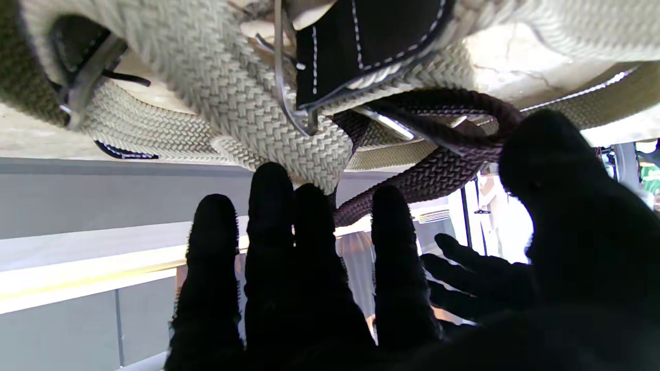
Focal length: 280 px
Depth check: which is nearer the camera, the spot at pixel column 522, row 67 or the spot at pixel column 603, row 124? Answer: The spot at pixel column 522, row 67.
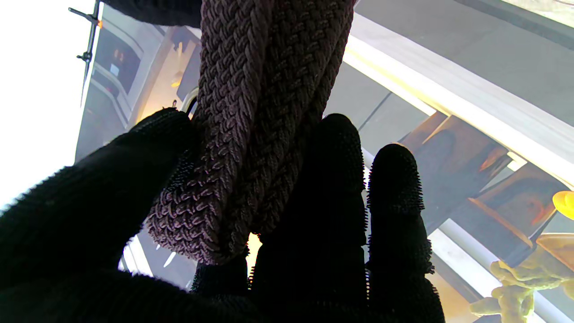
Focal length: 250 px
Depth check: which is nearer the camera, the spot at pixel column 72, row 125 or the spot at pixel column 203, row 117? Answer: The spot at pixel column 203, row 117.
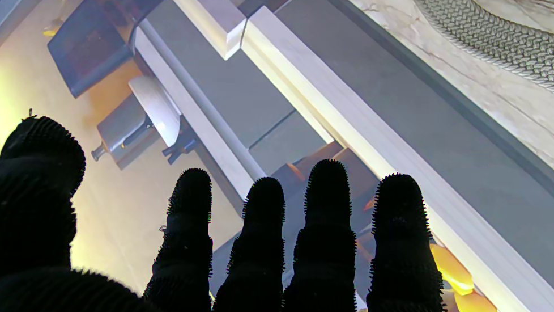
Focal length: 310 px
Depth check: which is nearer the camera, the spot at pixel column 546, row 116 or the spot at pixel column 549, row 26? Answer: The spot at pixel column 549, row 26.
